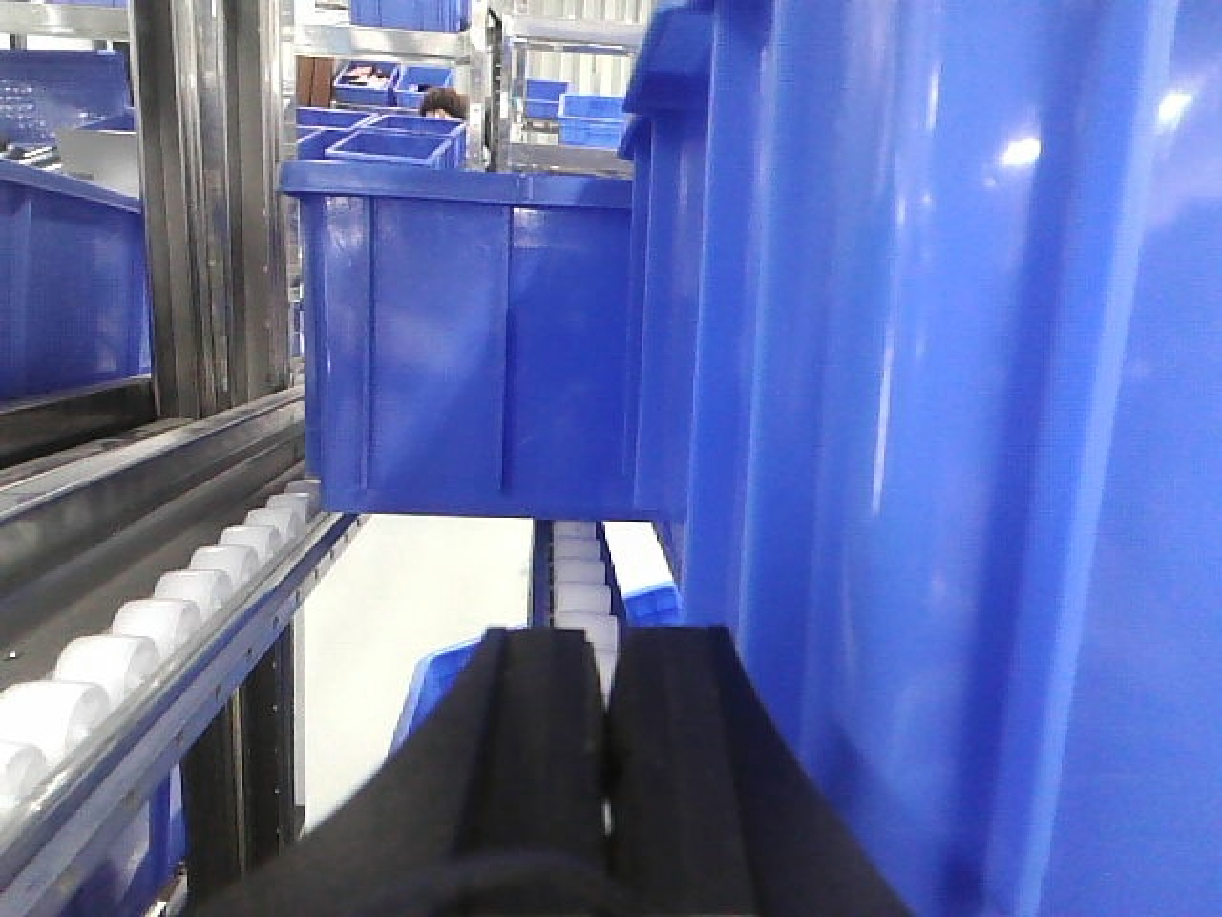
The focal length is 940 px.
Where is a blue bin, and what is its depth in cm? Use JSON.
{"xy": [472, 323], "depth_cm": 50.0}
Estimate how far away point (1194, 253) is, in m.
0.14
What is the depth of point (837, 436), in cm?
16.3
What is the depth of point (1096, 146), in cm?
12.3
